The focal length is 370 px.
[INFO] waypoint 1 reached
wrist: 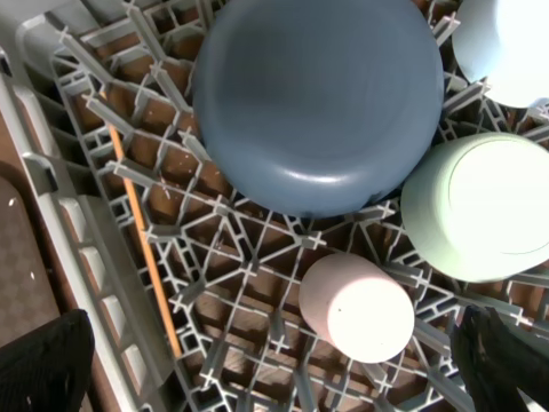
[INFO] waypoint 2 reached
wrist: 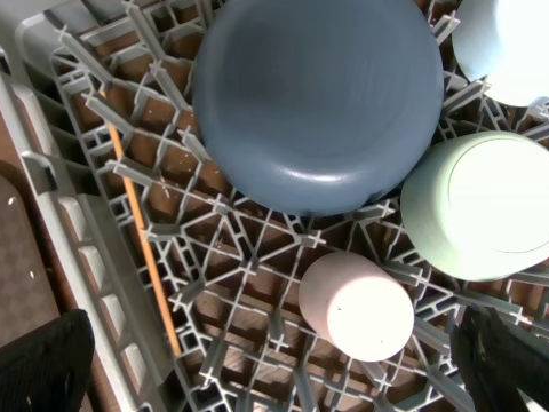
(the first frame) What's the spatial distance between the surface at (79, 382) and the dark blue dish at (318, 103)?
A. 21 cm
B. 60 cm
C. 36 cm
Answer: A
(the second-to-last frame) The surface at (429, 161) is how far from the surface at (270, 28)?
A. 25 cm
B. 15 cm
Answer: B
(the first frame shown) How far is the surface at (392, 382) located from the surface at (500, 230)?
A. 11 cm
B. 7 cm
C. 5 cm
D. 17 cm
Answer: D
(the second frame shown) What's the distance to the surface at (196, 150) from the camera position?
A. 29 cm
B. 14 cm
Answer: A
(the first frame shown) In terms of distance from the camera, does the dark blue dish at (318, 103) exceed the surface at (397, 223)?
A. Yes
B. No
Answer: B
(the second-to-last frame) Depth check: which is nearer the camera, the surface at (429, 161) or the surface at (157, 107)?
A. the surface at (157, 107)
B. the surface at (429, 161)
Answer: B
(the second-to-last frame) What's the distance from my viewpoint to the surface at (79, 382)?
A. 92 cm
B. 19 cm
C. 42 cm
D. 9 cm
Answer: D
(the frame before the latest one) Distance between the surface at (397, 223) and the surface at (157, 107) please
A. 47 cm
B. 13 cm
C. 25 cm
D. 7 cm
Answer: C
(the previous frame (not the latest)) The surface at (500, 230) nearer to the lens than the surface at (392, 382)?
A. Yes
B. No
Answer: A
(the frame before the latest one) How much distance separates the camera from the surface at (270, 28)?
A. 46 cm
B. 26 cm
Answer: B
